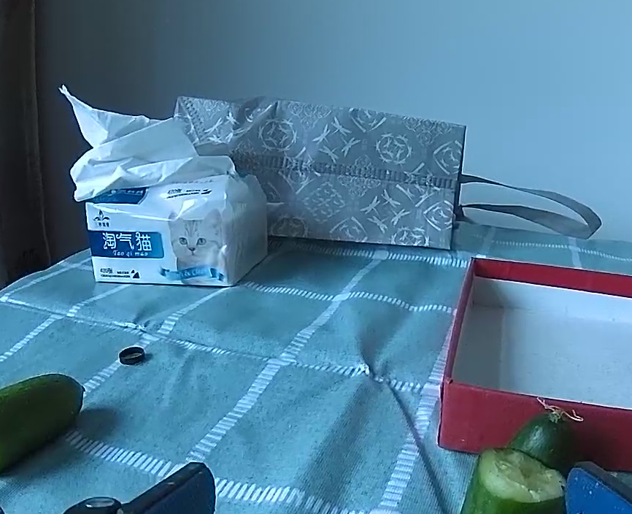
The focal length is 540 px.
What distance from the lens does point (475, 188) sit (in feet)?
1.906

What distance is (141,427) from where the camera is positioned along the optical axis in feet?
0.813

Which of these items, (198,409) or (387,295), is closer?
(198,409)

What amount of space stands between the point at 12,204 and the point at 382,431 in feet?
3.099

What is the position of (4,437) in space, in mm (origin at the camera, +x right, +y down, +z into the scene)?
(-143, 74, 207)

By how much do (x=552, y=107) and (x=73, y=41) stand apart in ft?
2.819

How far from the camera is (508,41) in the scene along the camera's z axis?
69.5 cm

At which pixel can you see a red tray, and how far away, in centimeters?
(630, 435), 18.9 centimeters

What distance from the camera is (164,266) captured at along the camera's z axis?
42.5 cm

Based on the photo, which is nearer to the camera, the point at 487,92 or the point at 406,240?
the point at 406,240

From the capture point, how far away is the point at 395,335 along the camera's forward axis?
336 millimetres

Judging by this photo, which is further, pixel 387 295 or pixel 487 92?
pixel 487 92

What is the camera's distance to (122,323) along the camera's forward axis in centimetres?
36.0

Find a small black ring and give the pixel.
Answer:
(130, 355)

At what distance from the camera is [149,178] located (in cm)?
42.7

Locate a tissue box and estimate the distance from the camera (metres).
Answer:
(175, 234), 0.411 metres

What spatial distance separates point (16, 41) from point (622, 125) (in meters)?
1.074

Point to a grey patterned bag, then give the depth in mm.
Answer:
(353, 179), 513 mm

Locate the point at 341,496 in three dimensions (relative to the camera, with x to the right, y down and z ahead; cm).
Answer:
(0.8, 9.4, 20.1)

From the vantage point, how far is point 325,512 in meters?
0.191

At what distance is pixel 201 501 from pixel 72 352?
0.789 feet
